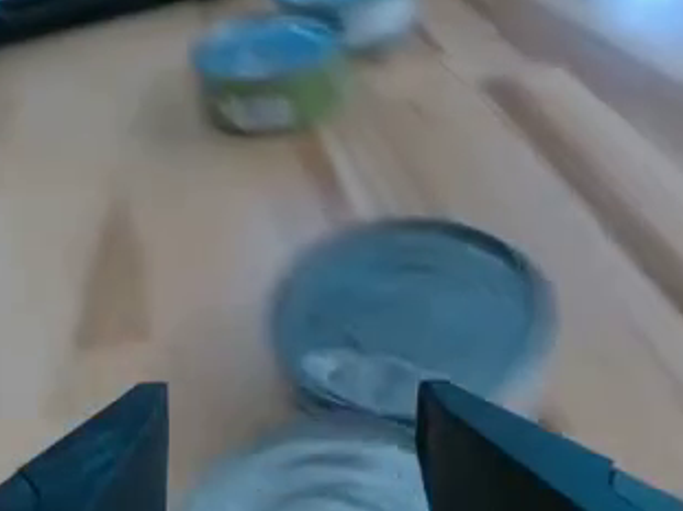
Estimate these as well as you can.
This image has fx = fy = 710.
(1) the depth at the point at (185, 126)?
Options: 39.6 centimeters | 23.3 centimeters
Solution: 39.6 centimeters
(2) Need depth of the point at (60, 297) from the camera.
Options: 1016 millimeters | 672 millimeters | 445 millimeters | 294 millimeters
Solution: 294 millimeters
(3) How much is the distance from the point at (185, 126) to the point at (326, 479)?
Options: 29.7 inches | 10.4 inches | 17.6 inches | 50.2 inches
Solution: 10.4 inches
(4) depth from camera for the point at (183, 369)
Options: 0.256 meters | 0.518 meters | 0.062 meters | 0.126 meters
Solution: 0.256 meters
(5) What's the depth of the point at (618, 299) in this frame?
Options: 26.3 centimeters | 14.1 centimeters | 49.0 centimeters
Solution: 26.3 centimeters
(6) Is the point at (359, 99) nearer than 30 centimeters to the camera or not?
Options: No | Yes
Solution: No
